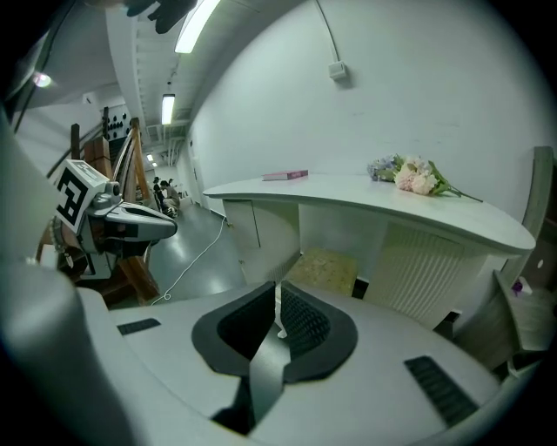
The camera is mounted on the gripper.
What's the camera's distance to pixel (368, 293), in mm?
367 mm, roughly.

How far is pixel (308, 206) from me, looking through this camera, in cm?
About 92 cm from the camera.

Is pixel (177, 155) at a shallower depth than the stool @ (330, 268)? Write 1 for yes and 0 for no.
0

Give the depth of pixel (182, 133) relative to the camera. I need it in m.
3.41 m, roughly.

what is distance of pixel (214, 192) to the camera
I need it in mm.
Depth: 559 mm.

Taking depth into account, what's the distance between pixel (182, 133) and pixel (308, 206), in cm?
It comes to 521 cm.

